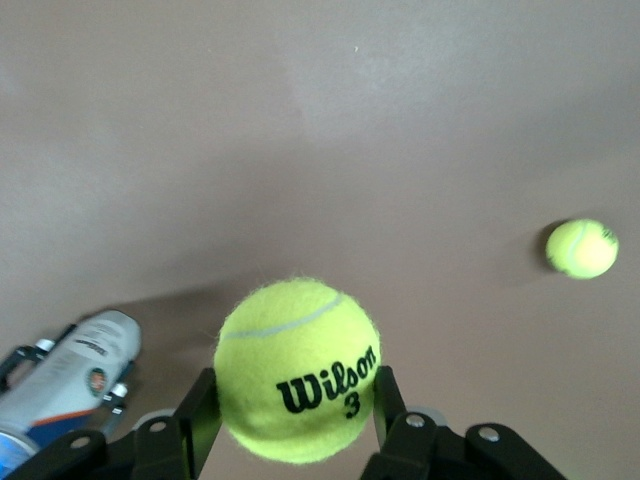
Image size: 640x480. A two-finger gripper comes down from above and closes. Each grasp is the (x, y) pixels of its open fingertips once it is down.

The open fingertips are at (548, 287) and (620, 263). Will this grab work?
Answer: No

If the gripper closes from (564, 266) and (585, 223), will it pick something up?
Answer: No

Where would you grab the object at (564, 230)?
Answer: [[557, 278], [598, 213]]

